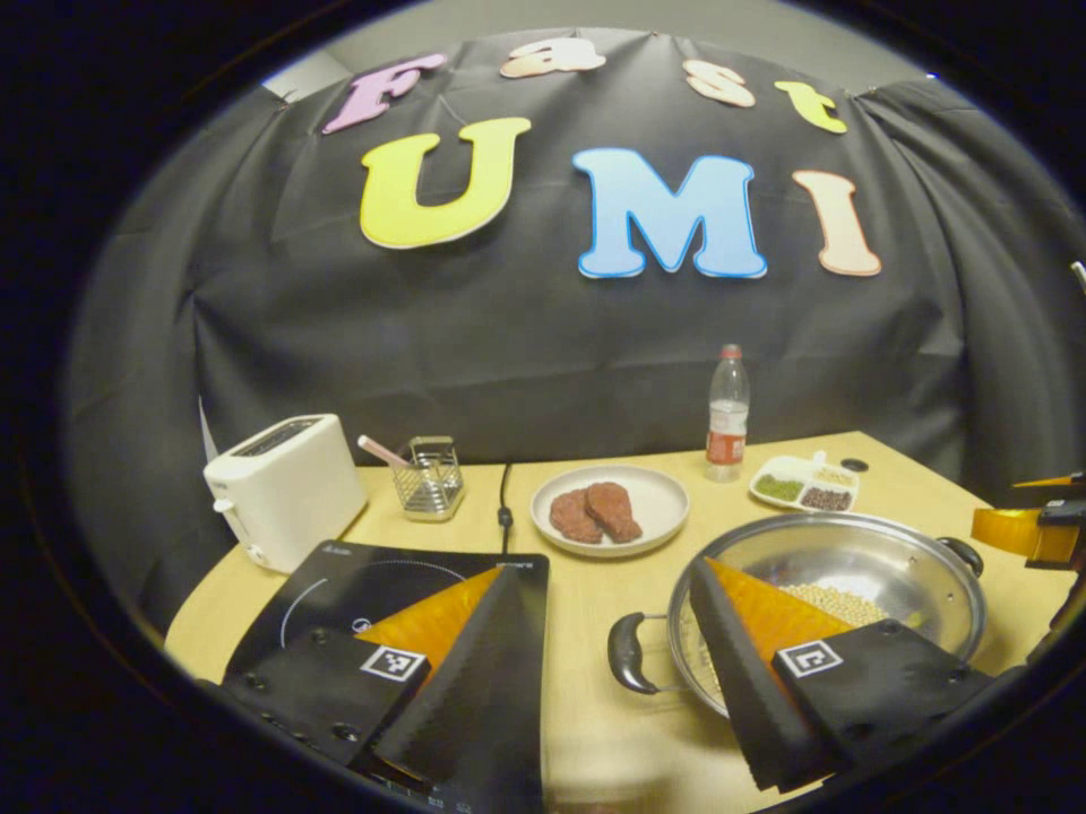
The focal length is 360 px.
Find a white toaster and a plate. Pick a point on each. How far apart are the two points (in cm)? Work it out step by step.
White toaster: pixel (298, 499), depth ≈ 32.4 cm
Plate: pixel (655, 493), depth ≈ 51.3 cm
Gap across the image ≈ 46.0 cm
Depth gap = 51.3 - 32.4 = 18.9 cm
Distance = √(gap across the image² + depth gap²) = √(46.0² + 18.9²) = 49.7 cm
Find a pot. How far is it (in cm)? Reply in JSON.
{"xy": [851, 552], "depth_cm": 27.4}
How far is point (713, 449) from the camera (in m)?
0.530
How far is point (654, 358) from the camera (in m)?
0.610
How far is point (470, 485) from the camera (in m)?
0.579
